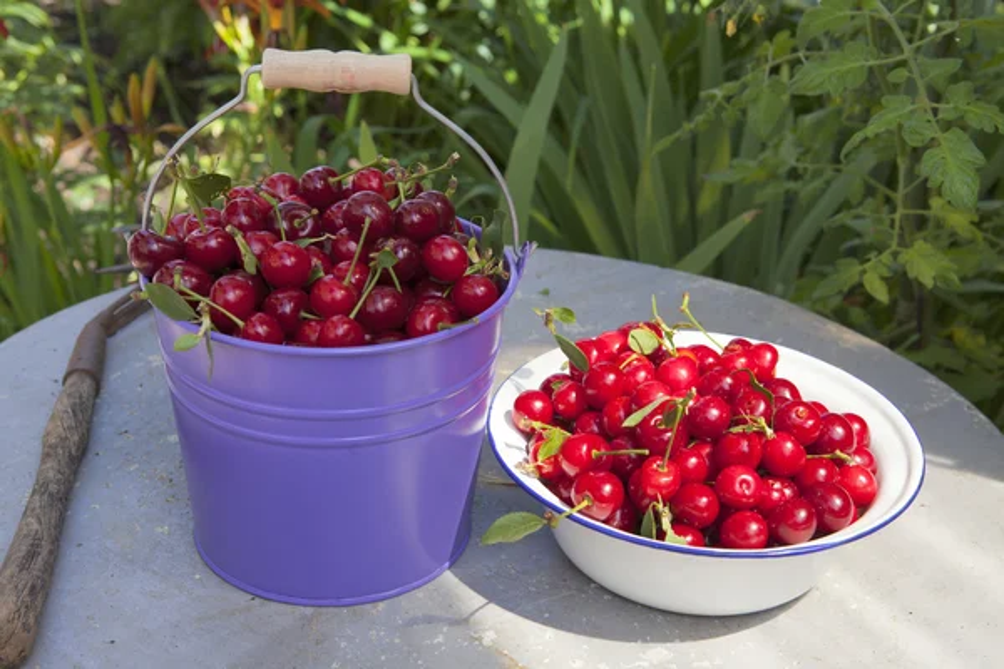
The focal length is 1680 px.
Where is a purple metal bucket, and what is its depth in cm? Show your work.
Location: (333, 444)
Opposite edges: (278, 599), (444, 117)
Size in the image = sqrt((444 - 278)**2 + (599 - 117)**2) = 510 px
Real size ~ 23.9 cm
Depth = focal length * real size / size in the image = 1680 * 23.9 / 510 = 78.7 cm
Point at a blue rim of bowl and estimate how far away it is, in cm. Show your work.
Location: (688, 547)
Opposite edges: (497, 460), (892, 520)
Size in the image = sqrt((892 - 497)**2 + (520 - 460)**2) = 400 px
Real size ~ 18.0 cm
Depth = focal length * real size / size in the image = 1680 * 18.0 / 400 = 75.6 cm
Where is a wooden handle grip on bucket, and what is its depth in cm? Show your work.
Location: (337, 71)
Opposite edges: (261, 67), (410, 74)
Size in the image = sqrt((410 - 261)**2 + (74 - 67)**2) = 149 px
Real size ~ 7.2 cm
Depth = focal length * real size / size in the image = 1680 * 7.2 / 149 = 81.2 cm
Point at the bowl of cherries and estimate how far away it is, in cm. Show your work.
Location: (696, 462)
Opposite edges: (489, 435), (917, 492)
Size in the image = sqrt((917 - 489)**2 + (492 - 435)**2) = 432 px
Real size ~ 20.5 cm
Depth = focal length * real size / size in the image = 1680 * 20.5 / 432 = 79.7 cm
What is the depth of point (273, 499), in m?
0.787
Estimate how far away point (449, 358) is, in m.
0.777
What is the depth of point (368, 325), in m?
0.770
